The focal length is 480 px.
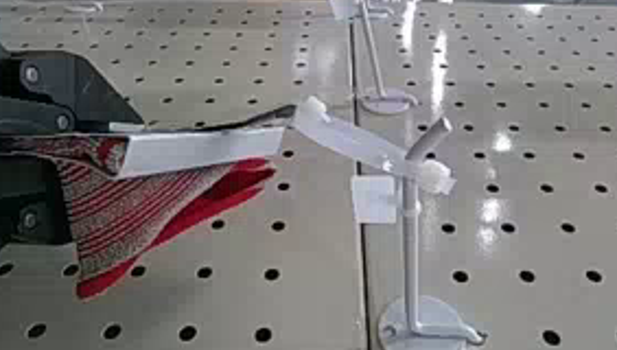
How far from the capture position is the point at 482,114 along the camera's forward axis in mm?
324

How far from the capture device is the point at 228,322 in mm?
200

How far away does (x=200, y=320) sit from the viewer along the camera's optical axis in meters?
0.201

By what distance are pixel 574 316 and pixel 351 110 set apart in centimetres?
19.1

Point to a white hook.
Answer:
(410, 254)

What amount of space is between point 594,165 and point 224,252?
22.1 cm

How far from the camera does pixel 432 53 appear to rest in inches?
15.79

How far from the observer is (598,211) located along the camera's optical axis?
247 mm

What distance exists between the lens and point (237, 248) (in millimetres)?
232

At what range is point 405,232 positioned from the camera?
6.05 inches

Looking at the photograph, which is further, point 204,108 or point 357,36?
point 357,36

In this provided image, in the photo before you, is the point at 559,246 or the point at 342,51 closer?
the point at 559,246

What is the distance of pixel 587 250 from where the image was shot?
0.226 m

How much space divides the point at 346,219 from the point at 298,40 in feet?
0.752

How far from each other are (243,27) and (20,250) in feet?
0.937

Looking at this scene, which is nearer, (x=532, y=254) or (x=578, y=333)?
(x=578, y=333)

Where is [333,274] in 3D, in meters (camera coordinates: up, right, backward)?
(-0.045, 0.012, -0.219)

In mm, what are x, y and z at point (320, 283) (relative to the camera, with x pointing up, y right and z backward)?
(-48, 6, -215)

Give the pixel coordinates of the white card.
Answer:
(191, 149)
